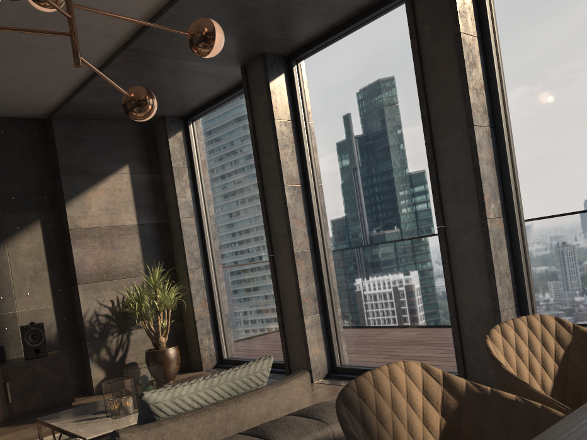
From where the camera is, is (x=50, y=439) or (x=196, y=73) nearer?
(x=50, y=439)

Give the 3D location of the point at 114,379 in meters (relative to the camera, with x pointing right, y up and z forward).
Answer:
(-1.14, -1.02, 3.48)

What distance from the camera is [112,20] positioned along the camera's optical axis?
13.9 ft

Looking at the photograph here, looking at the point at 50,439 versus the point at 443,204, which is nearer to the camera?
the point at 443,204

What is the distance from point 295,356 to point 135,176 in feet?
9.68

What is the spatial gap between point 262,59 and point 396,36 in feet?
4.28

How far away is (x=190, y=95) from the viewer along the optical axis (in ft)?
19.8

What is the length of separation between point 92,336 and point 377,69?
400 centimetres

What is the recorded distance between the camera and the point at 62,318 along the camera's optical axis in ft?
19.5

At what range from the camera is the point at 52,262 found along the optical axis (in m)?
5.99

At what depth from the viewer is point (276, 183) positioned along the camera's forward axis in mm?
5186

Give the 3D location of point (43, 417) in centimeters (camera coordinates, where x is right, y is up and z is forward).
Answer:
(-168, -133, 363)

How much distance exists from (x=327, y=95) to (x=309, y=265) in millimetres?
1511

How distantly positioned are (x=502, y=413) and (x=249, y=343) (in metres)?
5.02

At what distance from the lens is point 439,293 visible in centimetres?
422

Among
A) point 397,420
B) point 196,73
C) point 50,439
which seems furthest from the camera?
point 196,73

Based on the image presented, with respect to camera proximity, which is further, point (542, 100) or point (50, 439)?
point (50, 439)

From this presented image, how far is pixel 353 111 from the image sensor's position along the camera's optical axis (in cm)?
478

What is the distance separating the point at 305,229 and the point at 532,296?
212cm

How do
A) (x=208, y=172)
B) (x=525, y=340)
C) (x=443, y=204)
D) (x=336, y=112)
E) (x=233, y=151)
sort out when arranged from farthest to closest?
(x=208, y=172) → (x=233, y=151) → (x=336, y=112) → (x=443, y=204) → (x=525, y=340)

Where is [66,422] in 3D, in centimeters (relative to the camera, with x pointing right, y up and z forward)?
(-143, -127, 339)

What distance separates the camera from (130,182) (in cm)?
652

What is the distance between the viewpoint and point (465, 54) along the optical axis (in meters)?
3.67
